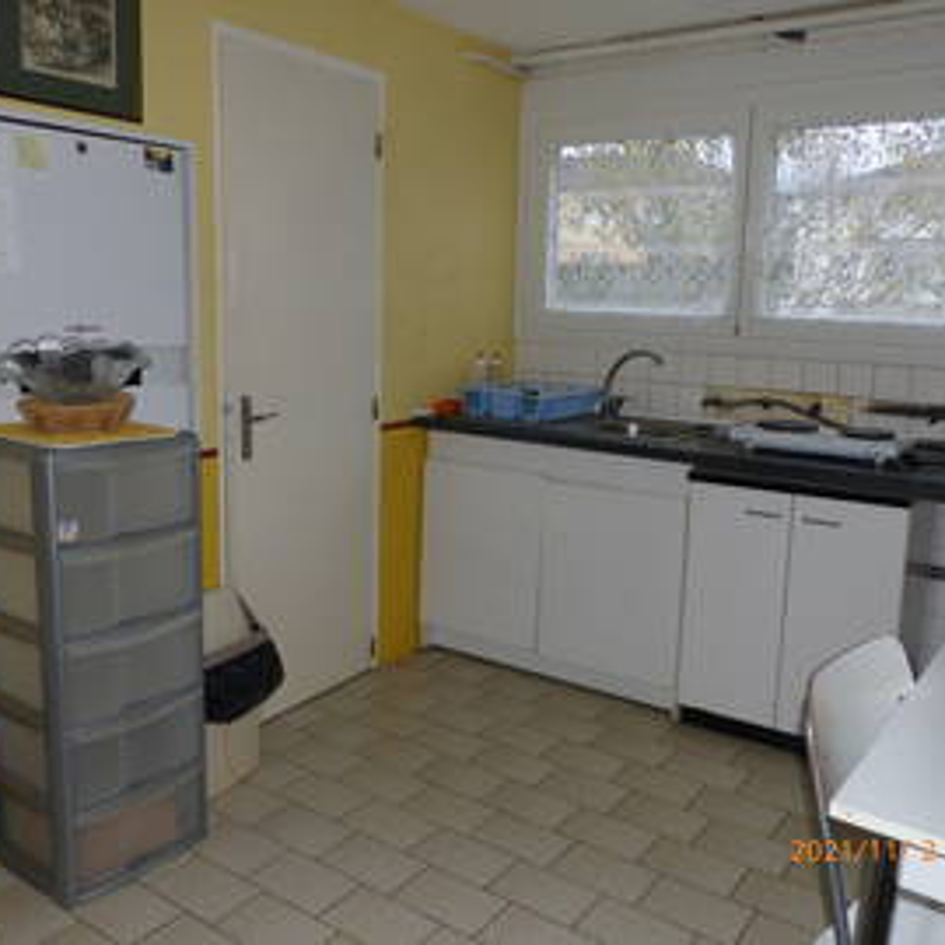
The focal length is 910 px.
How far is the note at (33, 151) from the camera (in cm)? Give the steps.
Endpoints: (31, 133), (31, 169)
Physical span ≈ 7.8 cm
Span in pixels = 169 - 133 = 36 px
Distance from the camera = focal length · physical span / span in pixels = 910 · 7.8 / 36 = 197.2 cm
